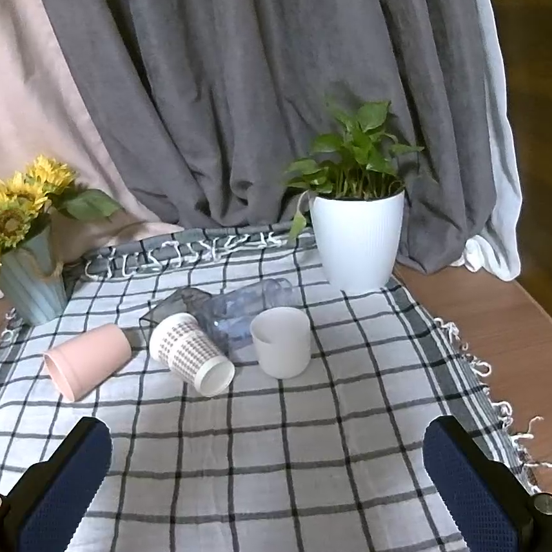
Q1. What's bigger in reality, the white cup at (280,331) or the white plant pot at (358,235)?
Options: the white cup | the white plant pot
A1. the white plant pot

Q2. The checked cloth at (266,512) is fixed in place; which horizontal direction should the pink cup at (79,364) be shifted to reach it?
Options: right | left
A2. right

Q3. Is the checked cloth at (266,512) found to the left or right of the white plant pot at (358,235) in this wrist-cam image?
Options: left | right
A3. left

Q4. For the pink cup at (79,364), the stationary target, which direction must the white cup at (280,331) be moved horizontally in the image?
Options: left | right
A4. left

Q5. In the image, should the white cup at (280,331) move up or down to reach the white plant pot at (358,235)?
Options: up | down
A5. up

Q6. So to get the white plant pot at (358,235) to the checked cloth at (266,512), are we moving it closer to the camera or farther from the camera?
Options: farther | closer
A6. closer

